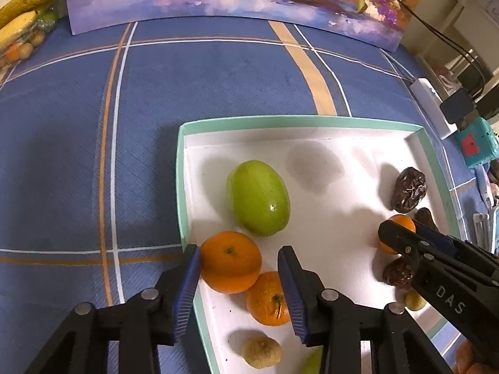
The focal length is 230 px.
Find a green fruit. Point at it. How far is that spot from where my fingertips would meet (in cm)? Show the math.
Where the fingertips would meet: pixel (236, 249), depth ≈ 13.1 cm
Green fruit: pixel (257, 198), depth ≈ 13.6 cm
Ahead = object depth − fingertip depth = 13.6 − 13.1 = 0.5 cm
Right of the fingertips ≈ 1.2 cm
Down from the fingertips ≈ -3.0 cm
Straight-line distance = √(ahead² + right² + down²) = √(0.5² + 1.2² + (-3.0)²) = 3.3 cm
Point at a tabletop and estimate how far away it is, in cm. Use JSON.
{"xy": [46, 169], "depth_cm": 14.8}
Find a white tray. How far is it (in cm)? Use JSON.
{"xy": [181, 188], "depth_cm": 13.9}
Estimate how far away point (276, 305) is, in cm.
12.1
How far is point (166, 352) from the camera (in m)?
0.125
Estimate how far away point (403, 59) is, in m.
0.350
